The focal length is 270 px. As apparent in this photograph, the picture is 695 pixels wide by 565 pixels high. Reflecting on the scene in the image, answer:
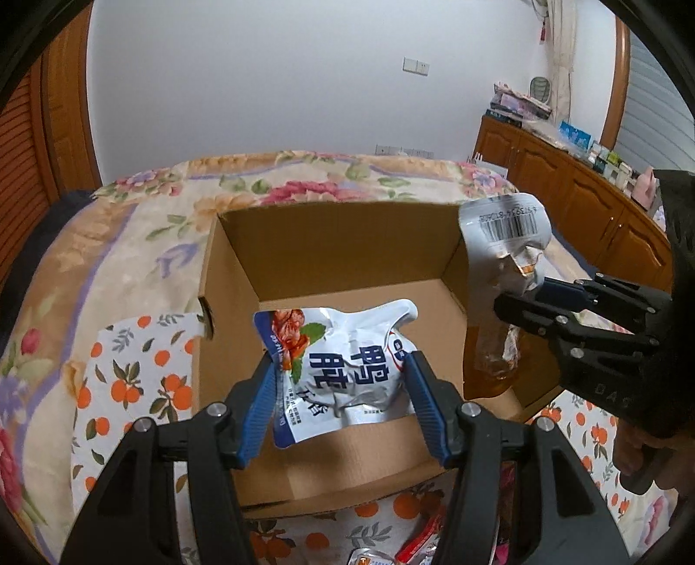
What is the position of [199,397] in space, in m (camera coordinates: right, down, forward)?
(-0.072, 0.054, 0.110)

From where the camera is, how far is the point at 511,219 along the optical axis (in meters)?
0.131

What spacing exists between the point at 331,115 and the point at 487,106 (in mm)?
1136

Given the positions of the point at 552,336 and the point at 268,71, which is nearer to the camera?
the point at 552,336

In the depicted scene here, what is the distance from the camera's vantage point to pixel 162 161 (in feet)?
3.881

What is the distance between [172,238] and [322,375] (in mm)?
472

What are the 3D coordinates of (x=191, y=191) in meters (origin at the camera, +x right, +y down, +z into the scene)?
(-0.383, -0.243, 0.554)

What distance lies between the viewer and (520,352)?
0.548 feet

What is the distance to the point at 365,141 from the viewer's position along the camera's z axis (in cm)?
148.2

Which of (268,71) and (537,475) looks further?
(268,71)

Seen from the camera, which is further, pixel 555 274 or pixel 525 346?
pixel 555 274

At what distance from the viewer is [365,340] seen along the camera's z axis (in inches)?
4.76

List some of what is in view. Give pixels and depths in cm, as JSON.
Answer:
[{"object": "open cardboard box", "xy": [347, 244], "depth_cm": 29.3}, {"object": "blue-and-white snack pouch", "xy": [344, 360], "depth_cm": 11.6}]

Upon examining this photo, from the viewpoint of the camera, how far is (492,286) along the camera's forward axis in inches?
5.76

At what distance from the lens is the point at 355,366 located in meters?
0.115

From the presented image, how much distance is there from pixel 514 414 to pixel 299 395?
0.264 m

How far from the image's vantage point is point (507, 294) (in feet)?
0.460

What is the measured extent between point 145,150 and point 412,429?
1.787 metres
